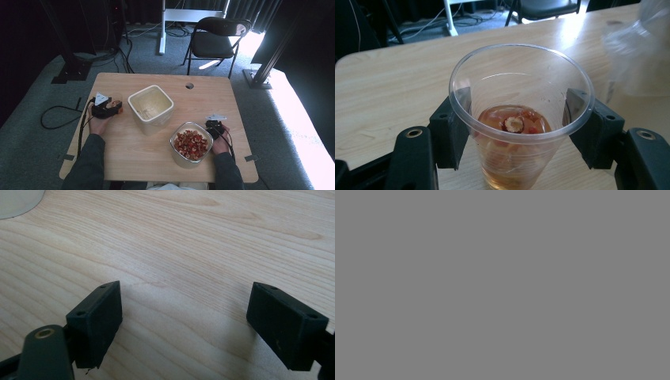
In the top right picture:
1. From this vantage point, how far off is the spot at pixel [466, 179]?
15.2 centimeters.
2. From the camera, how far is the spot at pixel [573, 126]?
6.8 centimeters.
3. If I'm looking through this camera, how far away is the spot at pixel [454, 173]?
15.5 centimeters.
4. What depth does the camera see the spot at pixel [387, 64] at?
27.1 centimeters.
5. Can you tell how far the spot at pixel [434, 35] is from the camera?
162.4 centimeters.
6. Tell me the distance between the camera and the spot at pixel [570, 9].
99.4 centimeters.
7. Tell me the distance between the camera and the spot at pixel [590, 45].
32.3 centimeters.
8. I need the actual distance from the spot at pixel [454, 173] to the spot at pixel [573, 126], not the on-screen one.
12.7 centimeters.
